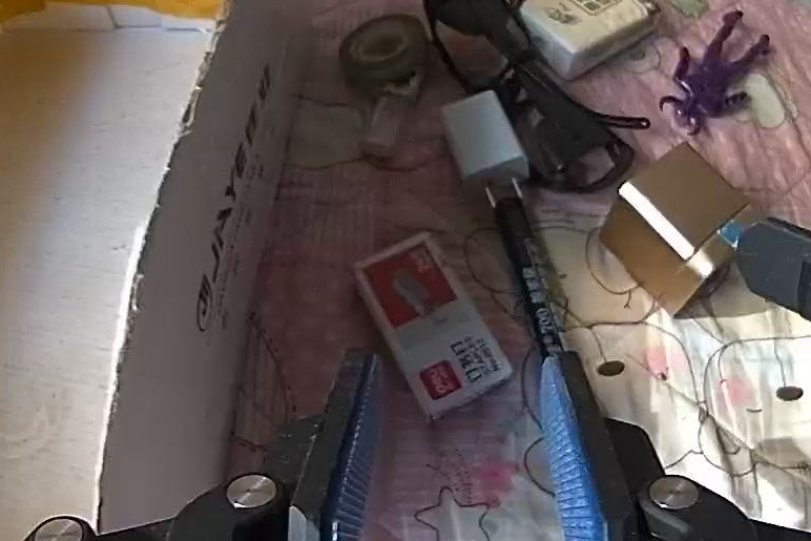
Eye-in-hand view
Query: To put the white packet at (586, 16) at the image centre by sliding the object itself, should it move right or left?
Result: left
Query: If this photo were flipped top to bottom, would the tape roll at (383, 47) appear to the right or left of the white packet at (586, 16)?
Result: left
